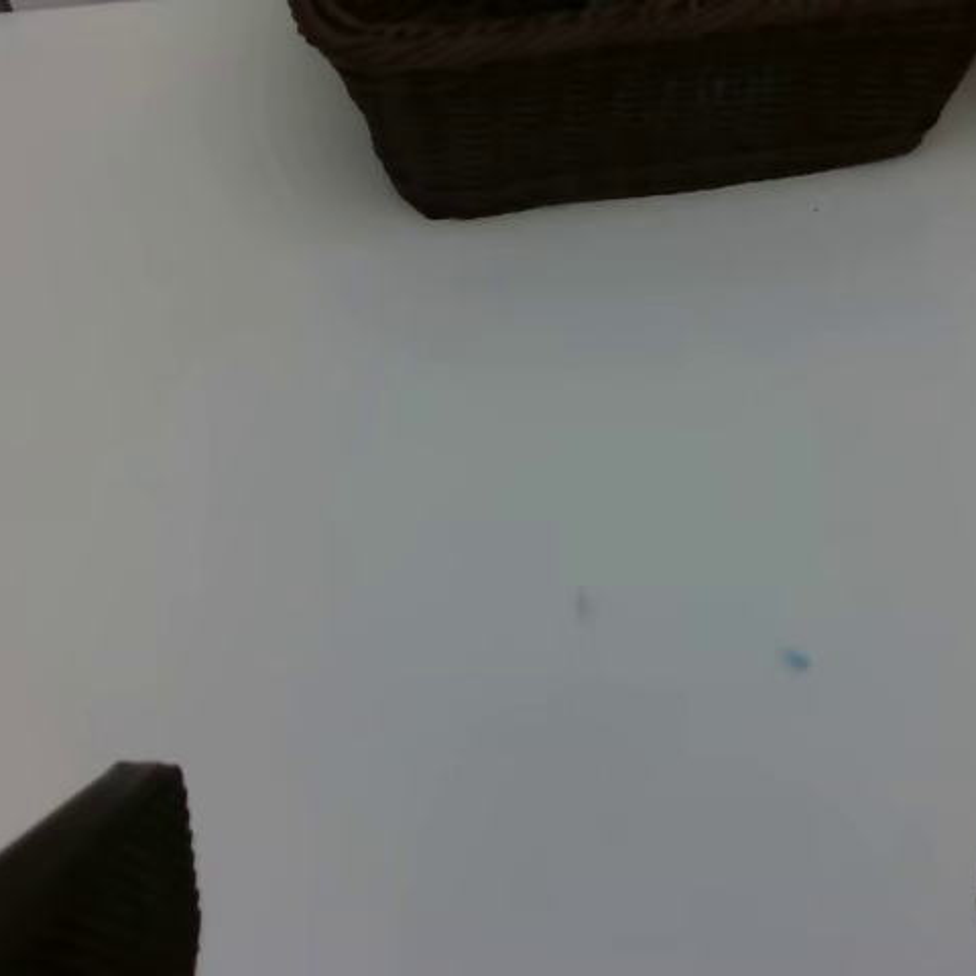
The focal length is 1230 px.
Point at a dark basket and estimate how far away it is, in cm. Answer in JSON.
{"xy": [649, 112], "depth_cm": 51.1}
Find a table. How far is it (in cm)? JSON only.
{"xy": [789, 661], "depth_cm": 40.8}
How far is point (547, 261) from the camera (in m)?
0.536
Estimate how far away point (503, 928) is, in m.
0.353
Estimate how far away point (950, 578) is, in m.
0.430
